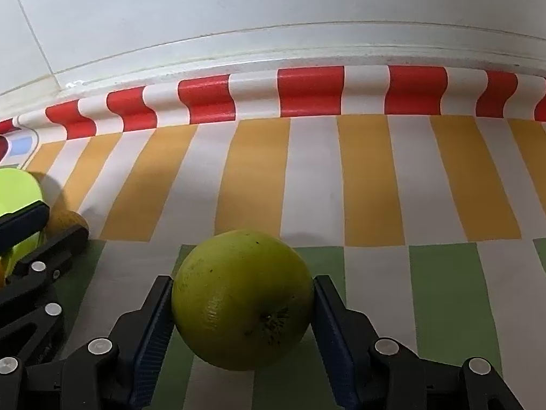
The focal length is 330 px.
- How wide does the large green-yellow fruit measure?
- The large green-yellow fruit measures 4.6 cm across.
